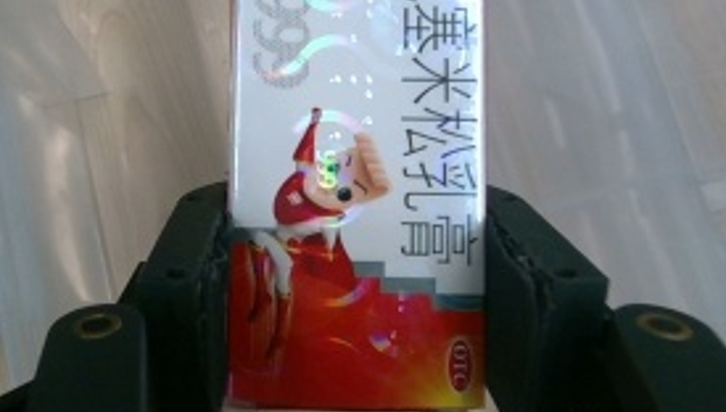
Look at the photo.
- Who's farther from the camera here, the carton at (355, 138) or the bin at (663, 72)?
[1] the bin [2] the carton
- 1
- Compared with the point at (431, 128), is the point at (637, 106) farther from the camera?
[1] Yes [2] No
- 1
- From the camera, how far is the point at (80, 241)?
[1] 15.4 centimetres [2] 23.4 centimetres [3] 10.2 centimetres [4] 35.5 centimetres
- 2
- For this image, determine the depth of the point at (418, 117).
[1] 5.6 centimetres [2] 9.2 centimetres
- 2
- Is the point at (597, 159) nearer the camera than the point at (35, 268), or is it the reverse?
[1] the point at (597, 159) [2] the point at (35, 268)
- 2
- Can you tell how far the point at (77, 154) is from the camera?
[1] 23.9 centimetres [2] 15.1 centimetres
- 1
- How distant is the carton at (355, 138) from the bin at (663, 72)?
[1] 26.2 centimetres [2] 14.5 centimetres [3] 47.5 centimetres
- 1
